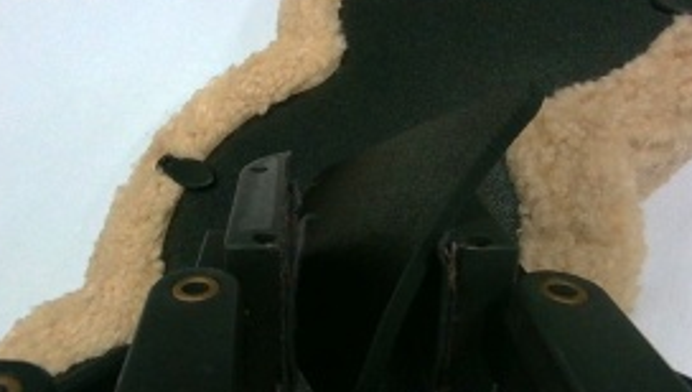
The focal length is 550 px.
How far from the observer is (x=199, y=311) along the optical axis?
6.8cm

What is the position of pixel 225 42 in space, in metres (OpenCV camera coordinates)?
(-0.047, -0.060, 0.212)

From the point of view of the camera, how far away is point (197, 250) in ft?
0.43

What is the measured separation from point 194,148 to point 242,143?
15mm

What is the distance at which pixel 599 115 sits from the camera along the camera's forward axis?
107 mm

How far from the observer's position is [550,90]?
0.12 meters

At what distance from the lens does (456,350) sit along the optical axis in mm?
82

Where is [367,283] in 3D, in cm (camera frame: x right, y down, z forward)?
(0.3, 1.3, 8.6)

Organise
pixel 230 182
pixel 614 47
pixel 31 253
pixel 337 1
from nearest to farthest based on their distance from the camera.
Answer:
pixel 614 47
pixel 230 182
pixel 337 1
pixel 31 253

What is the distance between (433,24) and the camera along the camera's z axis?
0.15 metres

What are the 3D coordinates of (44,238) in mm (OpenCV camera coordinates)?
(-109, 15, 190)

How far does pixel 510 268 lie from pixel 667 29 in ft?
0.24

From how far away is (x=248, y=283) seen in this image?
3.12 inches

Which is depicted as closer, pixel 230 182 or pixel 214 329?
pixel 214 329

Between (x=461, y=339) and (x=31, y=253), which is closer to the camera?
(x=461, y=339)

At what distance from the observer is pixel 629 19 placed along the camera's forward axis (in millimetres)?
124

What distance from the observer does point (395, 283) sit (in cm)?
8.2

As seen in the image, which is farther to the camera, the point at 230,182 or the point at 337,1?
the point at 337,1

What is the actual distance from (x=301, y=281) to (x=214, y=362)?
0.04 metres

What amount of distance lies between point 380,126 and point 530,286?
0.07 metres

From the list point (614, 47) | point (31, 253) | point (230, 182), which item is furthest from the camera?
point (31, 253)

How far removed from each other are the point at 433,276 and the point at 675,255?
85 millimetres

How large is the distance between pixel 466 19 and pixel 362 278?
0.09m
